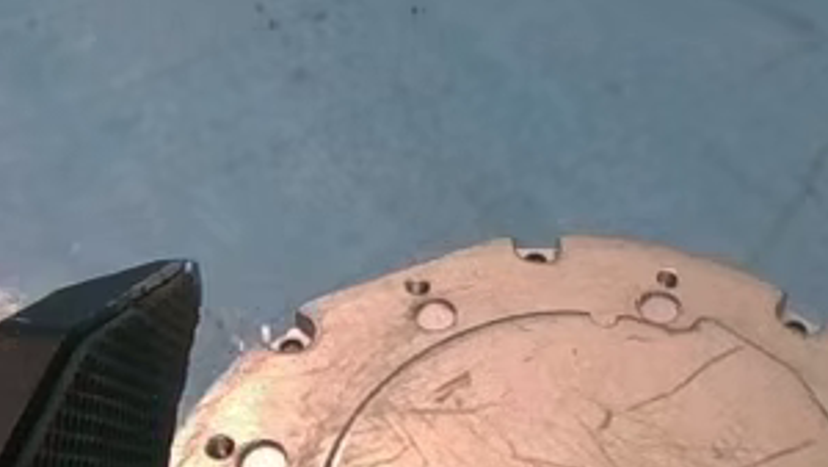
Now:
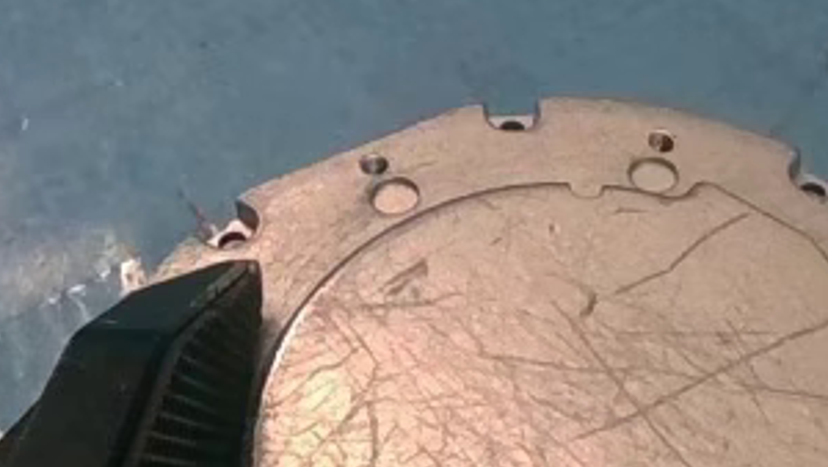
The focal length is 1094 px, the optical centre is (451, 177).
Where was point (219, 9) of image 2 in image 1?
[244, 134]
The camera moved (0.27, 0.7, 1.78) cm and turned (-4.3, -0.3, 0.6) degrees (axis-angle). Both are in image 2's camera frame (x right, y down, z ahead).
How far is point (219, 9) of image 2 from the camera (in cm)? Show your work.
Same point in image 1: (244, 134)
Lens distortion: small
Without the rotation = (244, 134) rotated by (4.3, 0.3, -0.6) degrees = (248, 54)
Shift in y = 54 - 9 = 45 px
Pixels from centre = 54 - 177 = -123 px
Depth = (focal length × move down - pixels from centre × move ahead) / shift = (1094 × 0.7 - (-123) × 1.78) / 45 = (765.8 - (-218.94)) / 45 = 984.74 / 45 = 21.9 cm
